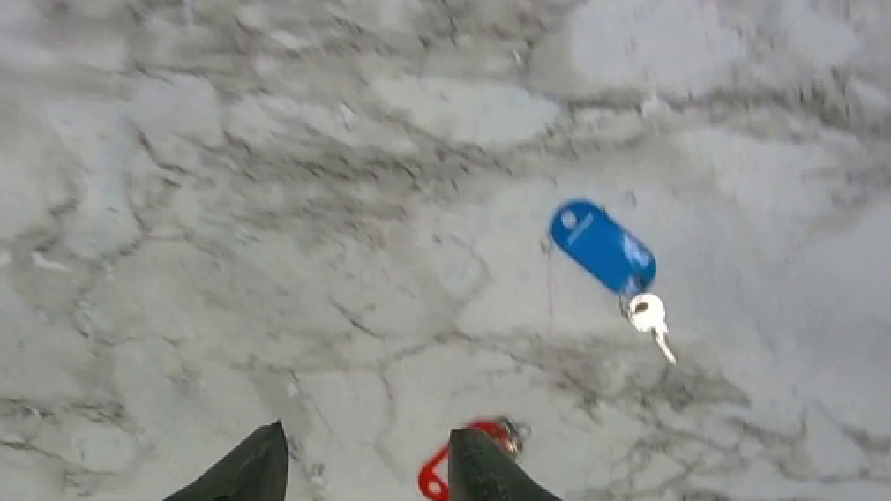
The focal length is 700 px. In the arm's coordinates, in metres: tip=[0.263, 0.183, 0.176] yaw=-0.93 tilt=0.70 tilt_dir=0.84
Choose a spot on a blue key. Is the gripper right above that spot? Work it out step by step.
Blue key: pixel (602, 249)
Where the gripper would land: (436, 324)
Offset right in the image ≈ 0.068 m
Offset up in the image ≈ 0.033 m
Image right, in the arm's axes = (cos(yaw), sin(yaw)) = (cos(-0.93), sin(-0.93)) = (0.598, -0.802)
Image up, in the arm's axes = (-sin(yaw), cos(yaw)) = (0.802, 0.598)
Move = offset right · image right + offset up · image up = 0.068 · (0.598, -0.802) + 0.033 · (0.802, 0.598) = (0.067, -0.035) m
Target = tip + move = (0.263, 0.183) + (0.067, -0.035) = (0.330, 0.148) m
Distance to move = √(0.067² + (-0.035)²) = 0.076 m
Lined up (within 0.02 m)? 0.076 ≥ 0.02, so no
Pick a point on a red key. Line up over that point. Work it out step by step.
Red key: pixel (434, 478)
Where the gripper would land: (436, 324)
Offset right in the image ≈ -0.001 m
Offset up in the image ≈ -0.073 m
Image right, in the arm's axes = (cos(yaw), sin(yaw)) = (cos(-0.93), sin(-0.93)) = (0.598, -0.802)
Image up, in the arm's axes = (-sin(yaw), cos(yaw)) = (0.802, 0.598)
Move = offset right · image right + offset up · image up = -0.001 · (0.598, -0.802) + (-0.073) · (0.802, 0.598) = (-0.059, -0.043) m
Target = tip + move = (0.263, 0.183) + (-0.059, -0.043) = (0.204, 0.140) m
Distance to move = √((-0.059)² + (-0.043)²) = 0.073 m
Lined up before the move (within 0.02 m)? 0.073 ≥ 0.02, so no
